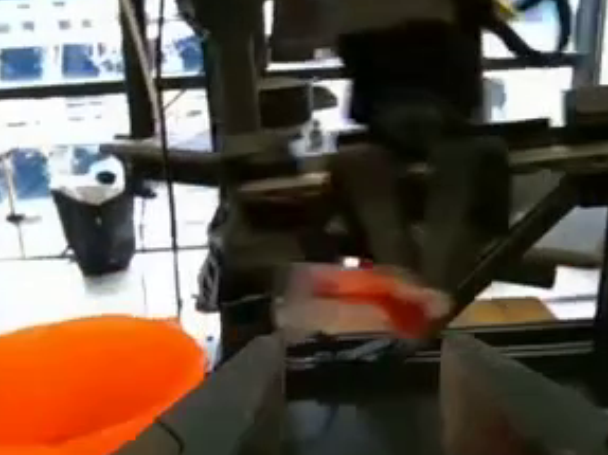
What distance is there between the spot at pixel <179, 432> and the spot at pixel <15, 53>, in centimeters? Roughly 369.3 cm
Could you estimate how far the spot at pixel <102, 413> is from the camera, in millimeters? Roughly 505 mm
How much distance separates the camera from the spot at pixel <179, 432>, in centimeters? Roughly 7.1 cm
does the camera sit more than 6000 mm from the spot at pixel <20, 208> Nope
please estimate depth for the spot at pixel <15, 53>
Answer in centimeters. Roughly 336.6 cm
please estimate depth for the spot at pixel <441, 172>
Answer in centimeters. Roughly 26.8 cm
